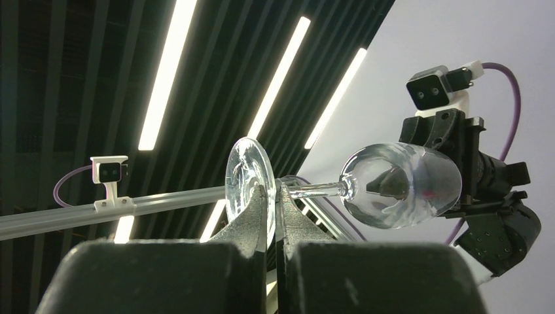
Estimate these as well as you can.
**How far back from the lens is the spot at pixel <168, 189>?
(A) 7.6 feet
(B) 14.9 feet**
(A)

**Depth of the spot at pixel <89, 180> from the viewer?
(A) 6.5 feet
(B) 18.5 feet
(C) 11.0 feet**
(A)

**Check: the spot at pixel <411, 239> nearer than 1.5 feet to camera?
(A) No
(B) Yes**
(A)

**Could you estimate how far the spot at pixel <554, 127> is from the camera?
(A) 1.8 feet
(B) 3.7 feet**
(A)

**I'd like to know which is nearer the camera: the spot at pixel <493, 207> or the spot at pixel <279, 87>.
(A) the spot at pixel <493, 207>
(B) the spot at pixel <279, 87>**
(A)

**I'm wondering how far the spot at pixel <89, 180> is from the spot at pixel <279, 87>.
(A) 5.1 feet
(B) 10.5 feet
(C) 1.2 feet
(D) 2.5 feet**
(A)

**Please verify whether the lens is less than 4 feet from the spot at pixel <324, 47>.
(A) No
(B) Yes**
(A)

